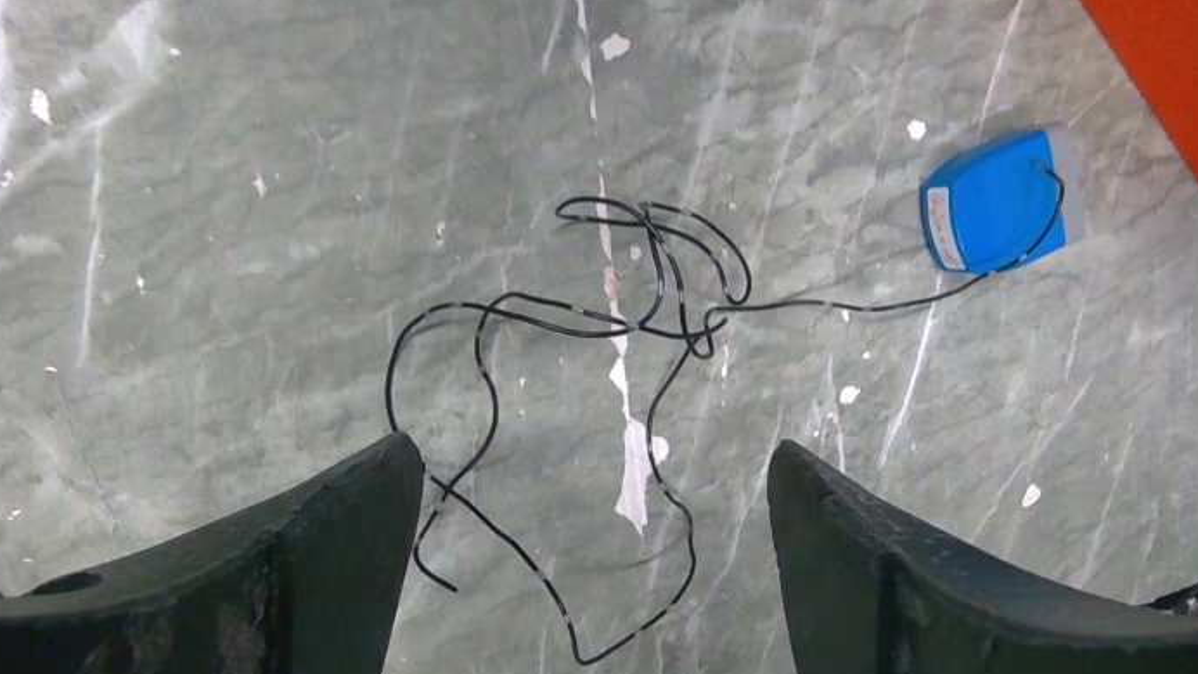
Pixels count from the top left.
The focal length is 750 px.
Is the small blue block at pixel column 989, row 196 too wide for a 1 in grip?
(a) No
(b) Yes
b
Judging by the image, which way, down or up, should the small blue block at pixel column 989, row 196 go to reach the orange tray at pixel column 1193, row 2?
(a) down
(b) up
b
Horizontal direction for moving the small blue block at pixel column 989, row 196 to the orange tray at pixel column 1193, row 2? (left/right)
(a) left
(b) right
b
